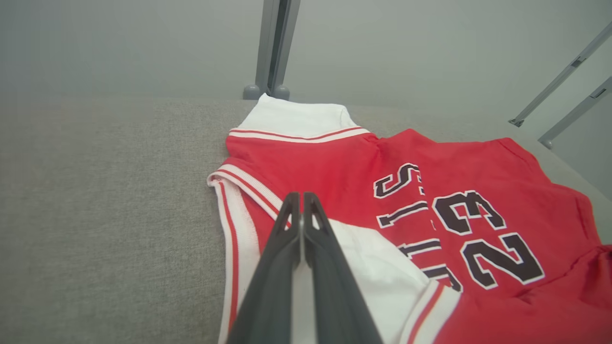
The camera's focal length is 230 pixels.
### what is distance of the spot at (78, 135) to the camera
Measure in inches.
7.7 inches

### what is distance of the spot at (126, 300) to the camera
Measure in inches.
4.9 inches

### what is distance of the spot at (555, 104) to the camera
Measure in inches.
32.4 inches

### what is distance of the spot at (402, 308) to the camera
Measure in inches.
5.5 inches

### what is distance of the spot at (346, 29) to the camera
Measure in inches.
20.7 inches

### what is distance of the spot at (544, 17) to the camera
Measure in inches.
23.8 inches

